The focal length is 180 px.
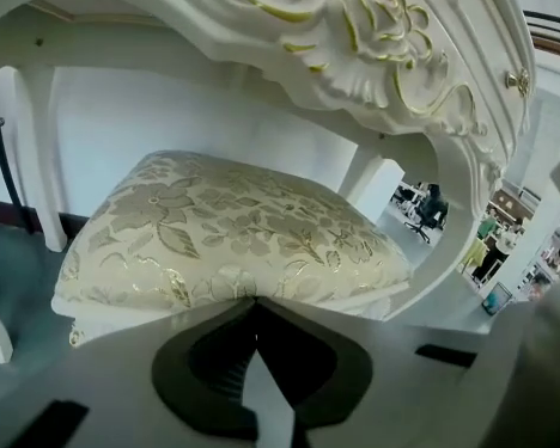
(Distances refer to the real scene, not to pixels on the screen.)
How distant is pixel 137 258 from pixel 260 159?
21.7 cm

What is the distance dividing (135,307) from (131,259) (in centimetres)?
3.1

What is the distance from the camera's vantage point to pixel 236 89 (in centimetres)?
19.9

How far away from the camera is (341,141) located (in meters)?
0.296

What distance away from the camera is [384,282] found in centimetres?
16.5

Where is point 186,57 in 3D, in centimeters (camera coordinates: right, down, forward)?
(-11.0, -21.2, 15.5)

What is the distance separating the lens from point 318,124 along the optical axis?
0.871 feet

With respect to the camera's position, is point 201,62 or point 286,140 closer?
point 201,62

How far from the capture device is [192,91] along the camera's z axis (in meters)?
0.180

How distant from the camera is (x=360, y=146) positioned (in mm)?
314

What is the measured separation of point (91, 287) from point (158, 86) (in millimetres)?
236

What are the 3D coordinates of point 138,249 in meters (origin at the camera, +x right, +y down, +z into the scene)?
(-0.091, 0.018, 0.095)

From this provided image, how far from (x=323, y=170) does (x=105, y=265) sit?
1.067 ft

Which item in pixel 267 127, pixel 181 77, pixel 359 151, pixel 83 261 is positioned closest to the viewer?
pixel 83 261

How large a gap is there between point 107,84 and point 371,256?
0.366 m

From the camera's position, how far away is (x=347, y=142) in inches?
11.84

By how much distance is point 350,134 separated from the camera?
0.293 meters

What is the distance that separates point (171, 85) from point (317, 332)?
0.931 feet

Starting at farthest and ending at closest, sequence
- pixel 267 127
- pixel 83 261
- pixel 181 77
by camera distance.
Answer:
pixel 267 127 > pixel 181 77 > pixel 83 261

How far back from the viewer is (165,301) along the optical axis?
0.089 m

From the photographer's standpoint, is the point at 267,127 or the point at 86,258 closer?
the point at 86,258

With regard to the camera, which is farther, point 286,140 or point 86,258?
point 286,140

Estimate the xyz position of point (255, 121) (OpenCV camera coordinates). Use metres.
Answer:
(-0.031, -0.146, 0.230)
